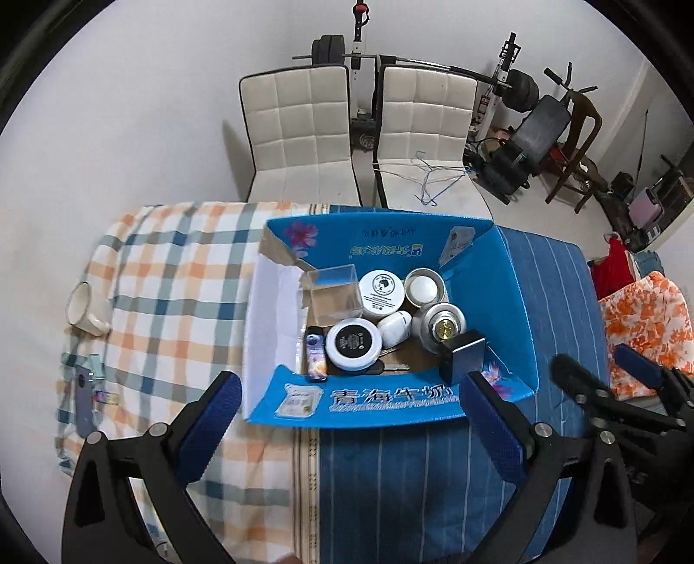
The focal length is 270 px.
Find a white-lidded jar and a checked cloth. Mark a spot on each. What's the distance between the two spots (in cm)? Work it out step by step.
White-lidded jar: at (381, 288), depth ≈ 37.7 cm
Checked cloth: at (174, 269), depth ≈ 42.7 cm
Offset in the image plane ≈ 38.0 cm
Depth offset = 42.7 - 37.7 = 5.0 cm
Straight-line distance = sqrt(offset in the image plane^2 + depth offset^2) = sqrt(38.0^2 + 5.0^2) = 38.3 cm
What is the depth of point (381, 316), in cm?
36.8
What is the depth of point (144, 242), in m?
0.438
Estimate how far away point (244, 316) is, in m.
0.400
